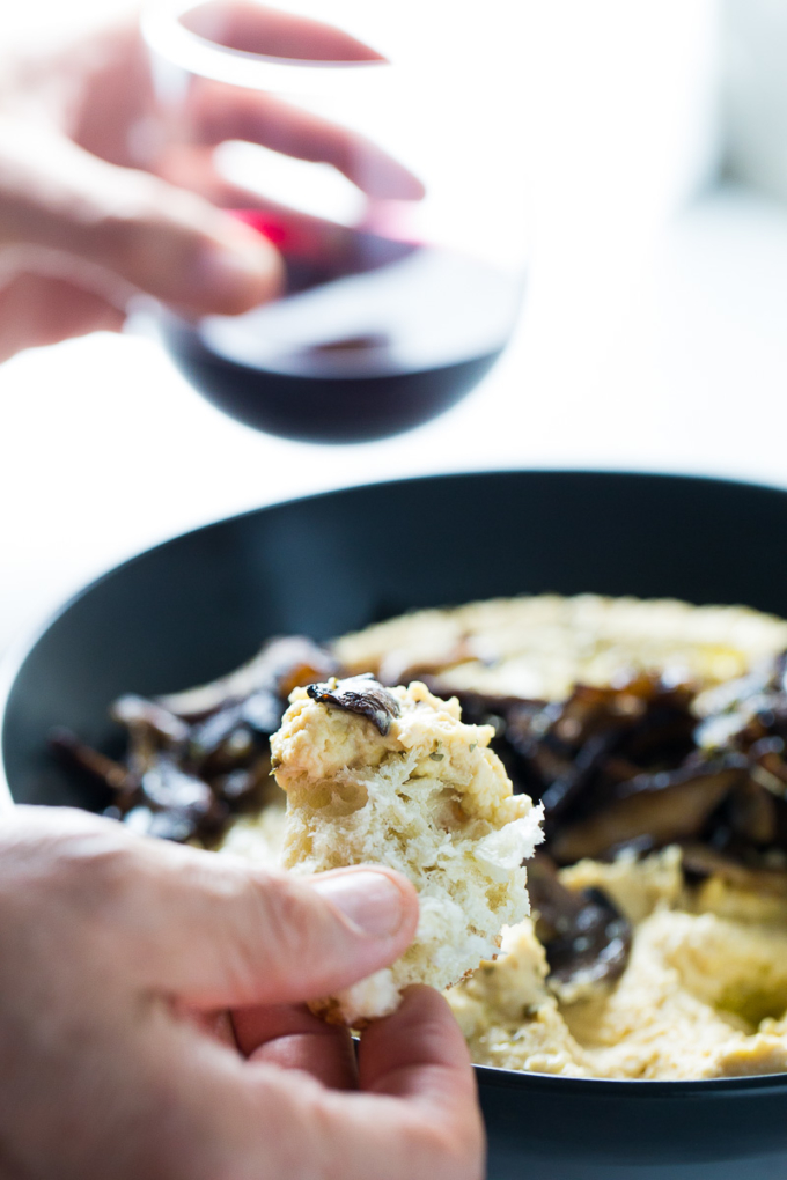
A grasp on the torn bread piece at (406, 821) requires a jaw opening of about 4.3 cm.
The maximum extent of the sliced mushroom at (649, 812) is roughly 5.4 cm.
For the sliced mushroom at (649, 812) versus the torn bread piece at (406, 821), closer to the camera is the torn bread piece.
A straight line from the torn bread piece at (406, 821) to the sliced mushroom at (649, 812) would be 15.8 cm long.
